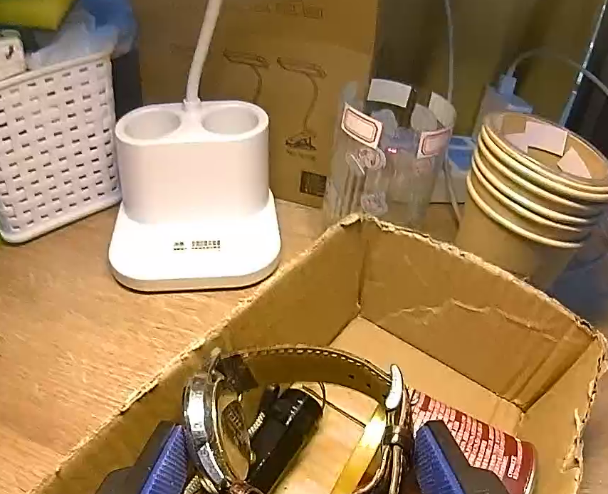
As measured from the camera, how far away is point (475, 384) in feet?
0.667

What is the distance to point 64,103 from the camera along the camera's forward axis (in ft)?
0.741

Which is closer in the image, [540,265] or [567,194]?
[567,194]

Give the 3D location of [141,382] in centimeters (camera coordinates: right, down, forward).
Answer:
(-7.9, 6.4, 19.6)

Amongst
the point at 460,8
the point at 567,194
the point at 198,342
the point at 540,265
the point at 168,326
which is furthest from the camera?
the point at 460,8

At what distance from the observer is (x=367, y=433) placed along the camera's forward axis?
12.7 centimetres

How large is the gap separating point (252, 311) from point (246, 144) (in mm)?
121

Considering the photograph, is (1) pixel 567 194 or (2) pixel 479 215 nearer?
(1) pixel 567 194

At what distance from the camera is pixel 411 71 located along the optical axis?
1.090ft

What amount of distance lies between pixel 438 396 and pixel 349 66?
0.186 metres

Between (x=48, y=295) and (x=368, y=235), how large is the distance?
18.6 cm

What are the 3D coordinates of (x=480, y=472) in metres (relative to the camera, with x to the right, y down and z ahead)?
(0.040, 0.048, 0.082)

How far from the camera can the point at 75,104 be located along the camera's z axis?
232mm

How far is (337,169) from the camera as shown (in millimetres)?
227

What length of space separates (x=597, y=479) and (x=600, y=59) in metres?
0.457

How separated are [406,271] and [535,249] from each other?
62 millimetres

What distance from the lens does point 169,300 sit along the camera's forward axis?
0.236 m

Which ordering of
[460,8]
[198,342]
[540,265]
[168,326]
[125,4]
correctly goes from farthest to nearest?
1. [460,8]
2. [125,4]
3. [168,326]
4. [540,265]
5. [198,342]

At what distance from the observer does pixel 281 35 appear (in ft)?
0.772

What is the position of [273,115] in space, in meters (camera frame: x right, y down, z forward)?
(-0.020, -0.085, 0.276)

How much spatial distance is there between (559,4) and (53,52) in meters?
0.368

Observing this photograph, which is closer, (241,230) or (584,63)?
(241,230)

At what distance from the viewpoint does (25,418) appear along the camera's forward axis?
171 millimetres
